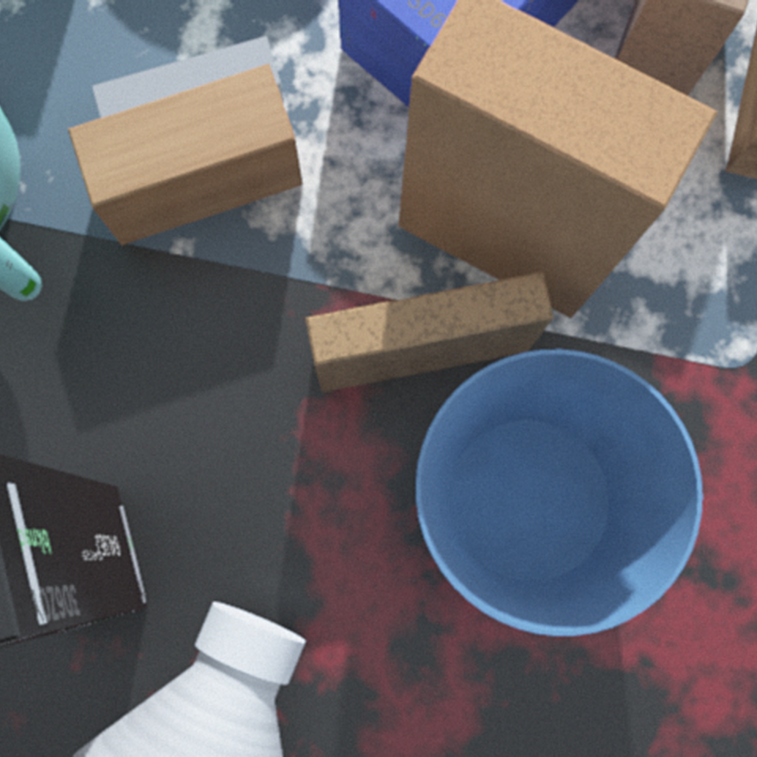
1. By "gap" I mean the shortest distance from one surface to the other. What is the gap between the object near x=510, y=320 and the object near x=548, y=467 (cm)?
1.1 centimetres
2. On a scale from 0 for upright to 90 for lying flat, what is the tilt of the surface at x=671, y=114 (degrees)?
90 degrees
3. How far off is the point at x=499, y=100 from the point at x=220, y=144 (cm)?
11.2 centimetres
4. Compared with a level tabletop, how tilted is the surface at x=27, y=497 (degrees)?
90 degrees
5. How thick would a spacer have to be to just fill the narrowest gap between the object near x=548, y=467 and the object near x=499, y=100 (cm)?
2.5 centimetres
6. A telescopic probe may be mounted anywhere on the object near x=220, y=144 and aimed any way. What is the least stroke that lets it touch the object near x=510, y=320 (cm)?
5.8 centimetres
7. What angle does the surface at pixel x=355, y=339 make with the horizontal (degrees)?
0 degrees
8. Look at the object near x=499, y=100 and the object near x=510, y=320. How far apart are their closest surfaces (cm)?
0.6 centimetres
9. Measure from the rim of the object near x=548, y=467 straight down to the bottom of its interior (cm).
5.7 centimetres
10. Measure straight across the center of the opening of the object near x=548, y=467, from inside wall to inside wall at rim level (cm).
7.7 centimetres
